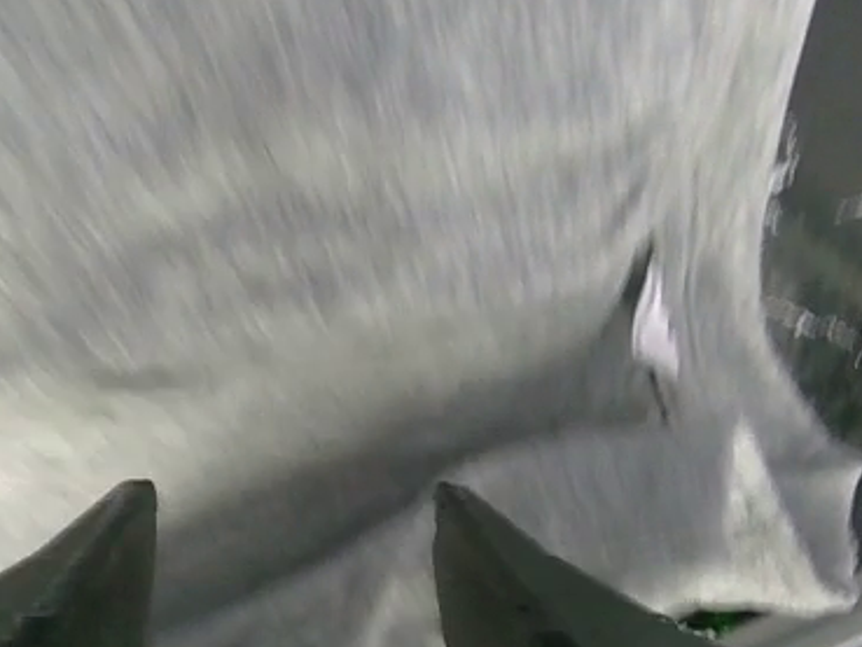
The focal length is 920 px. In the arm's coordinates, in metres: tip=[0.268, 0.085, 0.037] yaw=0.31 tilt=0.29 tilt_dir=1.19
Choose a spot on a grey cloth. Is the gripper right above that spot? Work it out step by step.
Grey cloth: at (8, 167)
Going straight down, the gripper lands at: (258, 386)
Offset right in the image ≈ -0.037 m
Offset up in the image ≈ 0.049 m
Image right, in the arm's axes = (cos(yaw), sin(yaw)) = (cos(0.31), sin(0.31)) = (0.952, 0.305)
Image up, in the arm's axes = (-sin(yaw), cos(yaw)) = (-0.305, 0.952)
Move = offset right × image right + offset up × image up = -0.037 × (0.952, 0.305) + 0.049 × (-0.305, 0.952) = (-0.050, 0.035) m
New position = tip + move = (0.268, 0.085) + (-0.050, 0.035) = (0.218, 0.120) m
Distance to move = √((-0.050)² + 0.035²) = 0.061 m
Lined up (within 0.02 m)? 0.061 ≥ 0.02, so no
